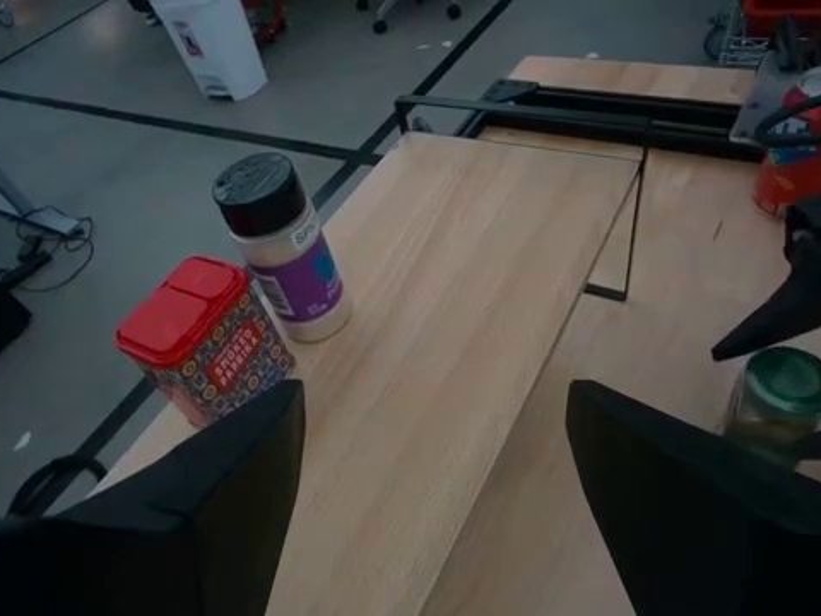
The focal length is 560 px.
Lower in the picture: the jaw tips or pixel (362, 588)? In the picture, pixel (362, 588) appears lower than the jaw tips.
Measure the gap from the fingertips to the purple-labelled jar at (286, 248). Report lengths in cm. Measured at the fingertips, my distance to the purple-labelled jar at (286, 248) is 20.4cm.
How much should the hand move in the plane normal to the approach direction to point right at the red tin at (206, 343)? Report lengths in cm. In the tool frame, pointing the fingers straight at the red tin at (206, 343) calls for a shift of 10.1cm left and 5.2cm down.
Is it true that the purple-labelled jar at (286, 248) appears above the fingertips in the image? Yes.
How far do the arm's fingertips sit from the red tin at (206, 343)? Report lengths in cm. The red tin at (206, 343) sits 19.3cm from the gripper's fingertips.
